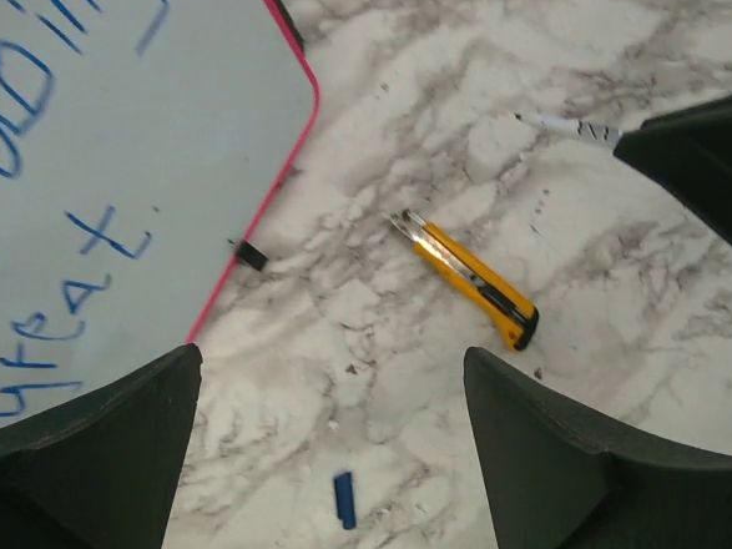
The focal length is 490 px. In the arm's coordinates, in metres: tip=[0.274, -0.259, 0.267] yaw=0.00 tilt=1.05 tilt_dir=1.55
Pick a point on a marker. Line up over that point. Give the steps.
Marker: pixel (596, 134)
Where the gripper would land: (329, 374)
Gap right in the image: about 0.136 m
Gap up in the image: about 0.120 m
Image right, in the arm's axes = (cos(yaw), sin(yaw)) = (cos(0.00), sin(0.00)) = (1.000, 0.000)
Image up, in the arm's axes = (-sin(yaw), cos(yaw)) = (0.000, 1.000)
Move = gap right * image right + gap up * image up = 0.136 * (1.000, 0.000) + 0.120 * (0.000, 1.000) = (0.136, 0.120) m
Target = tip + move = (0.274, -0.259) + (0.136, 0.120) = (0.410, -0.139) m
Length of the move = sqrt(0.136^2 + 0.120^2) = 0.181 m
Lined up already (within 0.02 m)? 0.181 >= 0.02, so no
